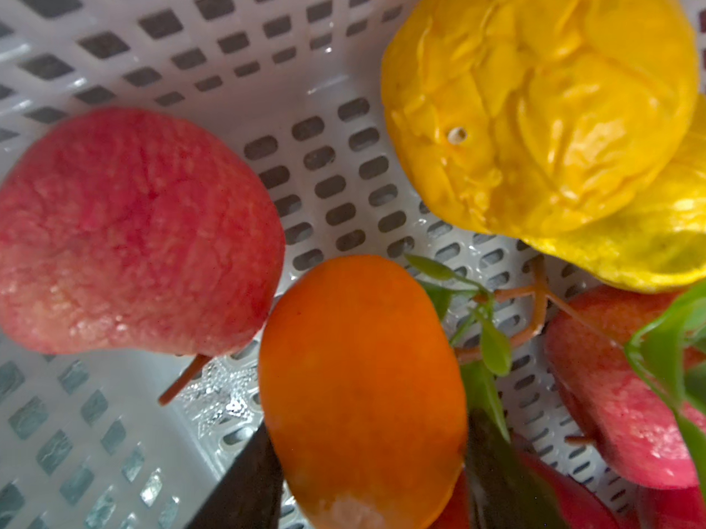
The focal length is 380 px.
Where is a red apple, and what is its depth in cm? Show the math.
Location: (134, 236)
Opposite edges: (130, 347), (133, 109)
Size in pixels = √((133 − 130)² + (347 − 109)²) = 238 px
Actual size ≈ 4.3 cm
Depth = focal length × actual size / size in pixels = 380 × 4.3 / 238 = 6.9 cm
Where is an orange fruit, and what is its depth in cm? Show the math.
Location: (360, 382)
Opposite edges: (271, 437), (458, 369)
Size in pixels = √((458 − 271)² + (437 − 369)²) = 199 px
Actual size ≈ 4.2 cm
Depth = focal length × actual size / size in pixels = 380 × 4.2 / 199 = 8.0 cm
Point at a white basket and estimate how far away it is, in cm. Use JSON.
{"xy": [19, 457], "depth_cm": 8.6}
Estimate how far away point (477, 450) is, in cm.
7.8
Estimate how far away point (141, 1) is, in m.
0.06
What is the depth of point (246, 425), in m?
0.14
